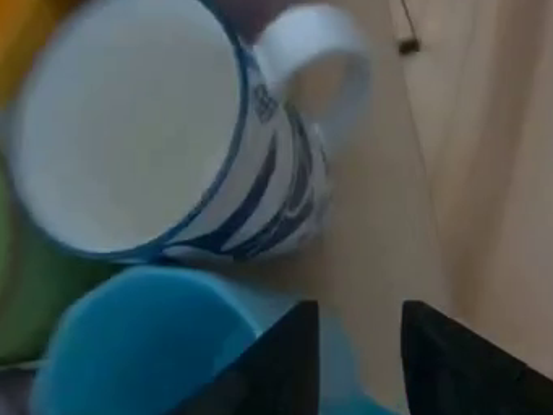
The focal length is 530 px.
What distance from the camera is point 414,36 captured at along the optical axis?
1.279 ft

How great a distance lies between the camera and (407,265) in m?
0.22

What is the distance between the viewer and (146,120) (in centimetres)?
14.7

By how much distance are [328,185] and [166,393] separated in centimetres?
9.9

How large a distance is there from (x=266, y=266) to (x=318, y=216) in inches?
1.79

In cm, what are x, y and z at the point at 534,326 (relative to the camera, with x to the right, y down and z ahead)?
(16.5, 7.6, 31.9)

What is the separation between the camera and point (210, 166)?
0.14 meters

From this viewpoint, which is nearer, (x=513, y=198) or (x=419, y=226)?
(x=419, y=226)

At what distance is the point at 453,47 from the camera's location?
1.236 feet

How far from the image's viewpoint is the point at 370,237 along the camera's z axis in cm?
22.5

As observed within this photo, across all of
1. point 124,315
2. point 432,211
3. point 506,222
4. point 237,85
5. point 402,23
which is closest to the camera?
point 237,85

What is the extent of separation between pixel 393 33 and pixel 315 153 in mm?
88

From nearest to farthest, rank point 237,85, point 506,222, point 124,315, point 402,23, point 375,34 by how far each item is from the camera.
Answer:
point 237,85, point 124,315, point 375,34, point 506,222, point 402,23

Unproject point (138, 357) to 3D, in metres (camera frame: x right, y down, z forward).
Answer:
(-0.045, 0.050, 0.175)

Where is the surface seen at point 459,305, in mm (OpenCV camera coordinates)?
(123, 66, 340)

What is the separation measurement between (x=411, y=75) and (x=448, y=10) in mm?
55

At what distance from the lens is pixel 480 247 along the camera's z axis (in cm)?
34.2

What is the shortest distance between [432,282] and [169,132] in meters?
0.13

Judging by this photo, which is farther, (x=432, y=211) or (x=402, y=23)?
(x=402, y=23)

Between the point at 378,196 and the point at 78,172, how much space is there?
0.12 m

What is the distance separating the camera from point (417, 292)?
0.21 metres

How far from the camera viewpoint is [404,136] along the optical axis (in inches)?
8.98
